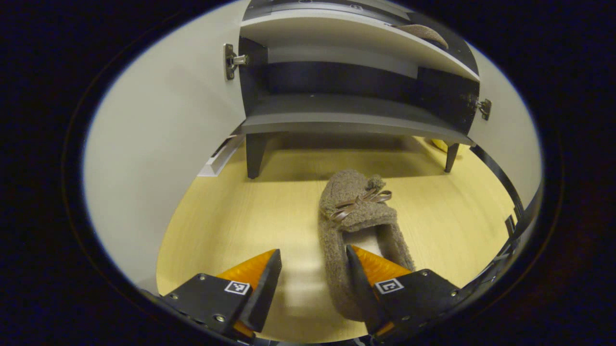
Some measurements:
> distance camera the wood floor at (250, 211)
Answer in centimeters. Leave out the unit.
24.4
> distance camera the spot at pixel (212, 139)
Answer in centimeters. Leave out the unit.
14.4
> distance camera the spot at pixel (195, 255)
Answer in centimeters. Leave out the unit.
16.8
